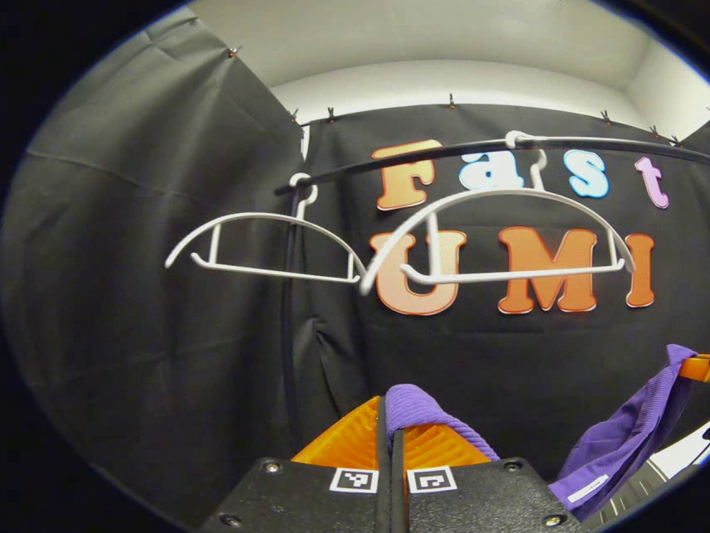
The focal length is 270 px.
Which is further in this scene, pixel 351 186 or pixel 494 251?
pixel 351 186

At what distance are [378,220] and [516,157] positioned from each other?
1.874 ft

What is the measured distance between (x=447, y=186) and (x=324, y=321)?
2.338ft

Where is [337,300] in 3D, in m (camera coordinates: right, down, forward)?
(-0.068, 0.145, 0.995)

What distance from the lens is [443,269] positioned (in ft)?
2.681

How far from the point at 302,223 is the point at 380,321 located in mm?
625

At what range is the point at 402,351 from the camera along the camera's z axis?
0.873 metres

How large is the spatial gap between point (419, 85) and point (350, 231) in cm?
180.0

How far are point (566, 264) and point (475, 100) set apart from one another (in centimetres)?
85.0

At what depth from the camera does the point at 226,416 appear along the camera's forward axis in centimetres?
48.8

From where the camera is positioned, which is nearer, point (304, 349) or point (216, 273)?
point (216, 273)

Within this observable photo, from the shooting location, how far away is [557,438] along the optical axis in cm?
57.8

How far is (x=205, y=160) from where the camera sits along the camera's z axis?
0.529 meters

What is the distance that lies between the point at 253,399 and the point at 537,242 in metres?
0.994

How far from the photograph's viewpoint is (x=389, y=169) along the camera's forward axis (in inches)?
36.50

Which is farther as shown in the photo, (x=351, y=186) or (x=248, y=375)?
(x=351, y=186)

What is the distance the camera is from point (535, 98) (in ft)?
4.017

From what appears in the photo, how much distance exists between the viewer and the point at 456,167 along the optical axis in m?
0.823

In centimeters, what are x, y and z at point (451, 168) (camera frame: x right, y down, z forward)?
(32.9, -39.5, 82.8)

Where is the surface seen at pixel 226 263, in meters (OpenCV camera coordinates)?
(-0.329, -0.012, 0.621)

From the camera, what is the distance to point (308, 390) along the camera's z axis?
2.801ft
